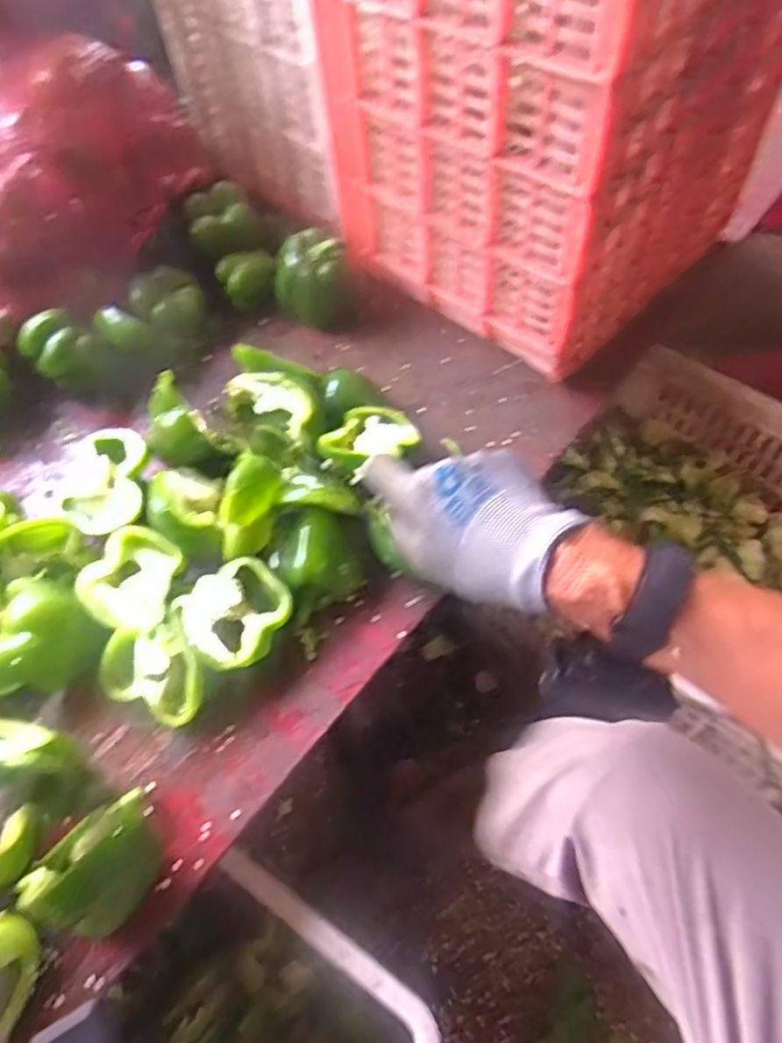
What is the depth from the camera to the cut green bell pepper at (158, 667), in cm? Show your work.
Opposite edges: (175, 618), (174, 729)
Actual size parallel to the image plane ≈ 8.3 cm
Apparent size = √((175 - 174)² + (729 - 618)²) = 111 px
Focal length ≈ 700 px
Distance from the camera = focal length × actual size / apparent size = 700 × 8.3 / 111 = 52.3 cm
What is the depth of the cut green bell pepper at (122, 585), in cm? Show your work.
Opposite edges: (167, 539), (99, 623)
Actual size parallel to the image plane ≈ 8.4 cm
Apparent size = √((167 - 99)² + (623 - 539)²) = 108 px
Distance from the camera = focal length × actual size / apparent size = 700 × 8.4 / 108 = 54.4 cm
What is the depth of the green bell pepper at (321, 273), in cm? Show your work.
Opposite edges: (315, 228), (315, 329)
Actual size parallel to the image plane ≈ 10.5 cm
Apparent size = 329 - 228 = 101 px
Distance from the camera = focal length × actual size / apparent size = 700 × 10.5 / 101 = 72.8 cm
